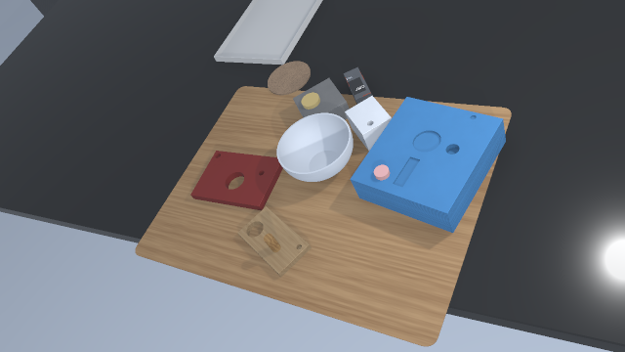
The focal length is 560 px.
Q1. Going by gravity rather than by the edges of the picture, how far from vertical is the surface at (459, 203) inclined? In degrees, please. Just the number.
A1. 1

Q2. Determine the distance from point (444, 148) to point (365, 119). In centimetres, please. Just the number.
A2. 16

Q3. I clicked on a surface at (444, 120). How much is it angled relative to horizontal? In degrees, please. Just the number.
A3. 0

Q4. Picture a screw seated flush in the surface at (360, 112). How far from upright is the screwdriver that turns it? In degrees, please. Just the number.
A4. 0

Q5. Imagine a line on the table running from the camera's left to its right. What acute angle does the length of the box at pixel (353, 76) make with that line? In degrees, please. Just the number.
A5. 76

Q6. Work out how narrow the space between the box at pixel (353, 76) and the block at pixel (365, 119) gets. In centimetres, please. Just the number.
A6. 3

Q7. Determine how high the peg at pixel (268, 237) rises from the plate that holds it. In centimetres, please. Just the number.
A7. 3

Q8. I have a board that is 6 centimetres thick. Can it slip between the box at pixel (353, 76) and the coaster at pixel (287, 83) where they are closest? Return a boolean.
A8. True

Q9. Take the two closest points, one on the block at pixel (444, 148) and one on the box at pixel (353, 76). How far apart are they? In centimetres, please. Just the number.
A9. 9

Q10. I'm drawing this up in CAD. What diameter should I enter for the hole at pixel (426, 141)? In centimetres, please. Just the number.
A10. 4

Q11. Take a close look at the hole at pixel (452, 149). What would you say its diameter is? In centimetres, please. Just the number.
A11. 2

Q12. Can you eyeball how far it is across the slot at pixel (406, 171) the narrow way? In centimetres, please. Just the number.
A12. 2

